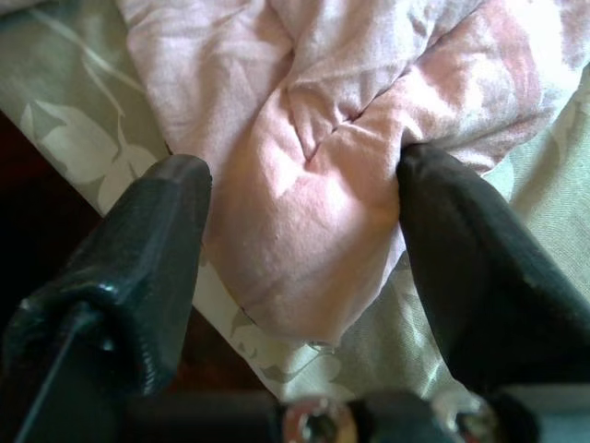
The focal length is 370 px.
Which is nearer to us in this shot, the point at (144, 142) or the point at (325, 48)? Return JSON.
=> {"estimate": "point at (325, 48)"}
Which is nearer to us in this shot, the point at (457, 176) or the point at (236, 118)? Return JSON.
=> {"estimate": "point at (457, 176)"}
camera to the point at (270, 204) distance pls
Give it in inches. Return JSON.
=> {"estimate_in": 3.5}
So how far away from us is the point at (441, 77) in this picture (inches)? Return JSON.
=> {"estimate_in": 3.7}
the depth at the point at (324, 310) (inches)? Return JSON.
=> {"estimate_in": 3.7}
